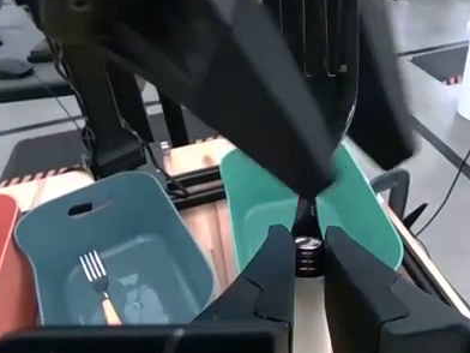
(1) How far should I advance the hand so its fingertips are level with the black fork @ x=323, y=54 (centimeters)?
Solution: 1.4 centimeters
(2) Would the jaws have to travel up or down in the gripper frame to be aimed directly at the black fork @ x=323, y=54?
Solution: up
